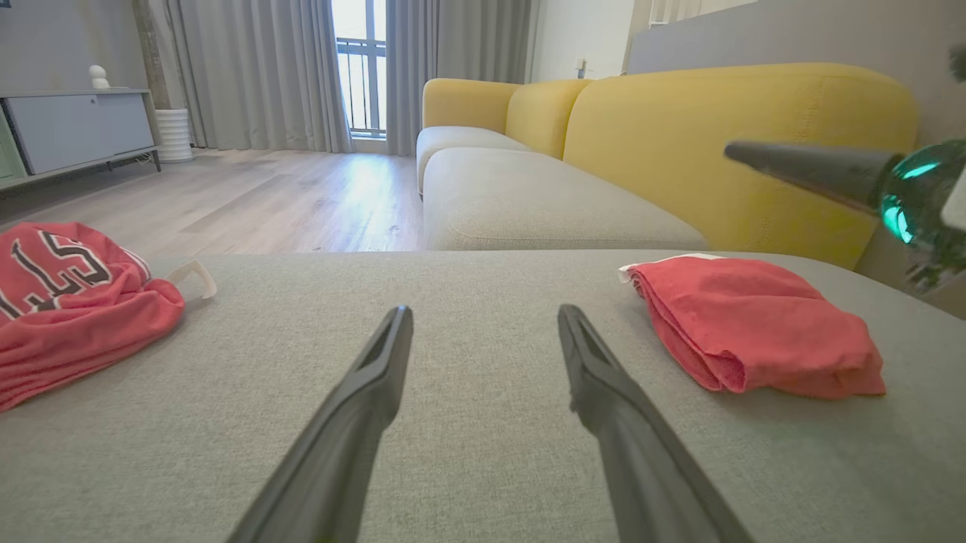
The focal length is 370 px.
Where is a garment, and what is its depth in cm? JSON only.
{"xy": [752, 332], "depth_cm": 25.4}
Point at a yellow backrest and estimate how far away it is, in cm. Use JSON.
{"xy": [541, 102], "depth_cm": 192.5}
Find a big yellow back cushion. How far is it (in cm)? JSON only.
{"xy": [655, 121], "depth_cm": 101.4}
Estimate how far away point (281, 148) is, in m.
3.375
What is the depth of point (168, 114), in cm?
246.2
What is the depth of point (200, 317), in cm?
29.6
